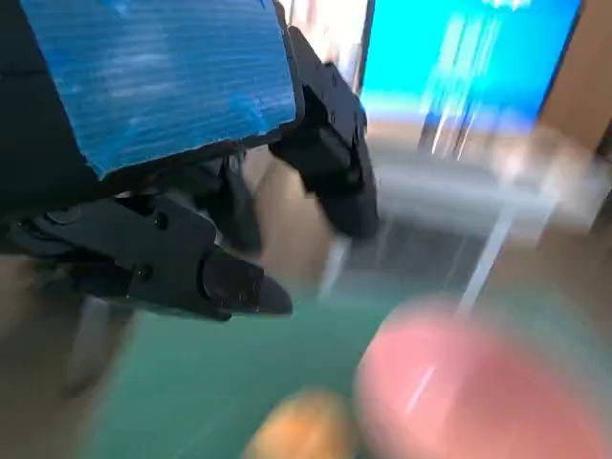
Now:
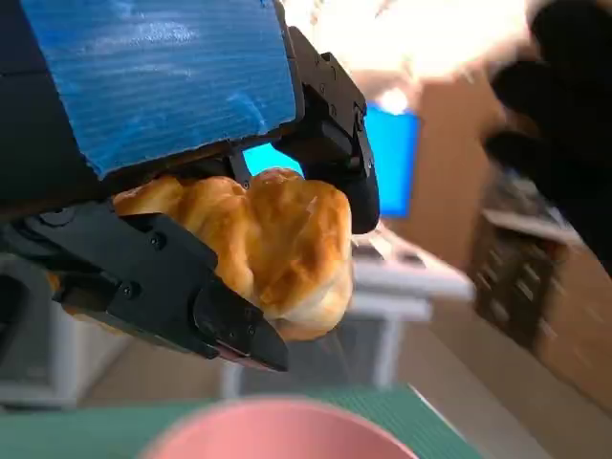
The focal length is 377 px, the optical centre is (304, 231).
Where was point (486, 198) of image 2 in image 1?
out of view
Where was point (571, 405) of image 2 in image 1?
out of view
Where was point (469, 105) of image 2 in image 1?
out of view
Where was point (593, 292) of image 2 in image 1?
out of view
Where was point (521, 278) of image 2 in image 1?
out of view
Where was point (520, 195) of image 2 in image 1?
out of view
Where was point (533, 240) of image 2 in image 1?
out of view
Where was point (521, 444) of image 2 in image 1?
out of view
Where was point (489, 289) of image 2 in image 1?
out of view
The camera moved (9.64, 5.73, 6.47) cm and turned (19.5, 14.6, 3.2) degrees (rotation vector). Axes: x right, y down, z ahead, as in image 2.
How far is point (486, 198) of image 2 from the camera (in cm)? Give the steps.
In image 1: out of view, so can't triangulate
Depth ≈ 287.8 cm
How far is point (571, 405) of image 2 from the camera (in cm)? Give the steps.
In image 1: out of view, so can't triangulate
Depth ≈ 187.9 cm
